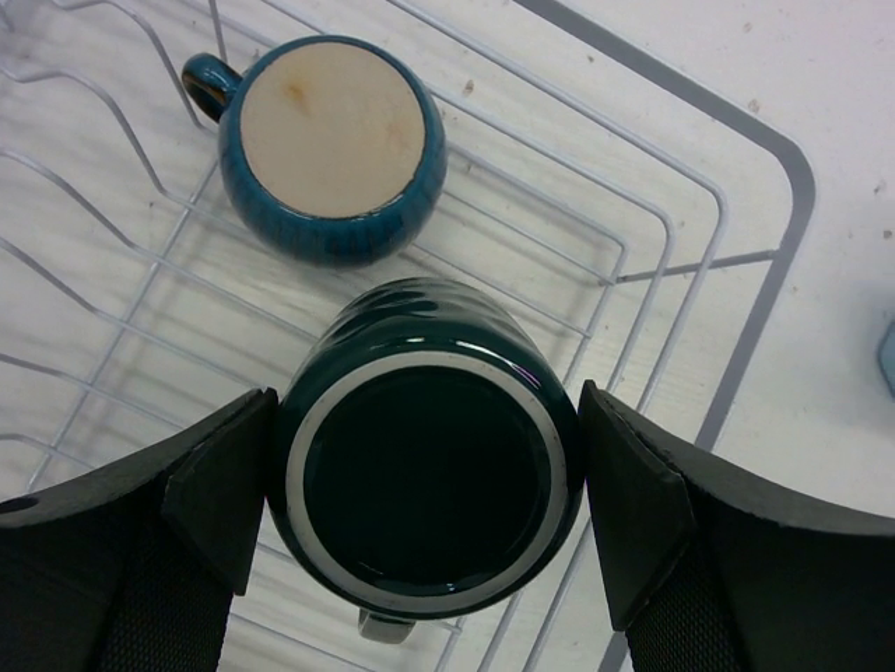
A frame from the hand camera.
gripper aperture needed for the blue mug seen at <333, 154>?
~0.078 m

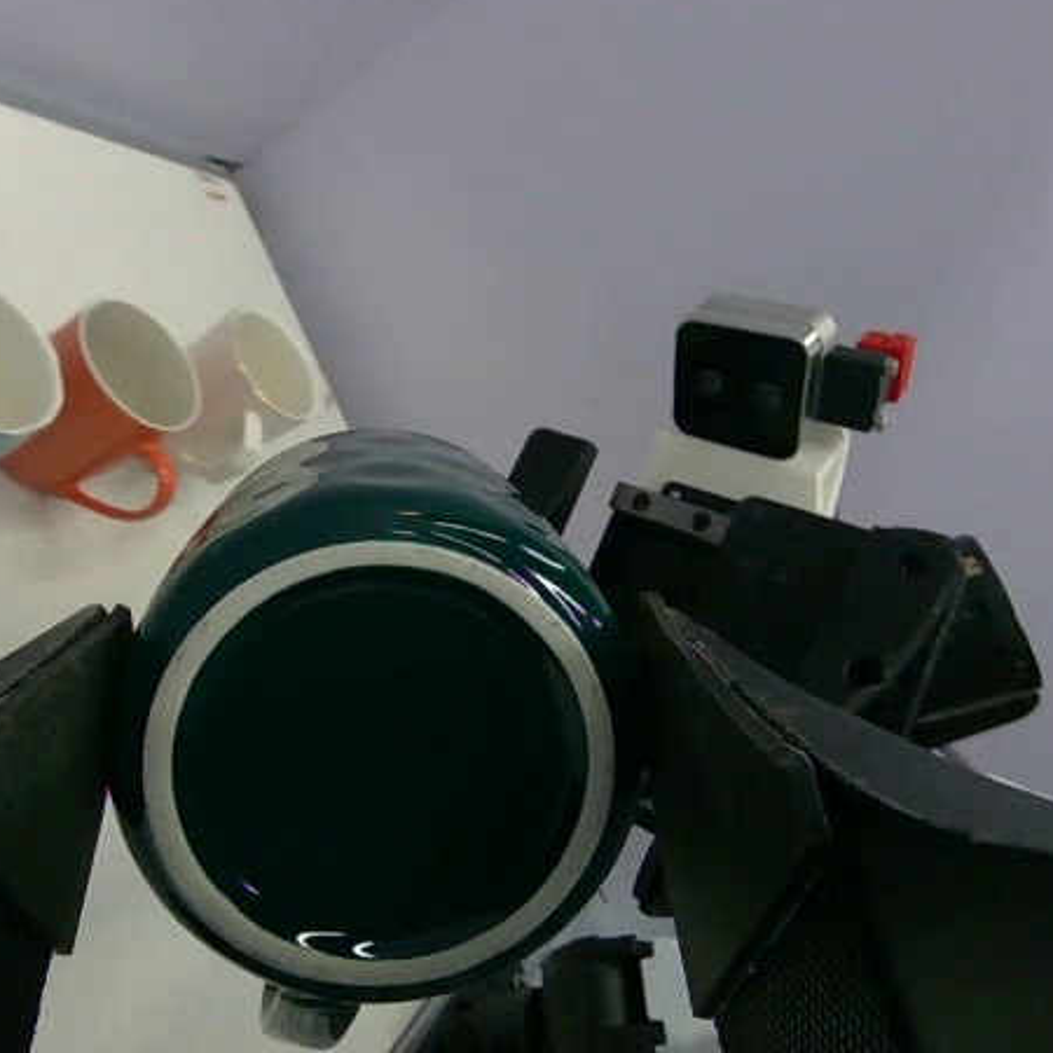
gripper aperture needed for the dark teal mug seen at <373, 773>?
~0.076 m

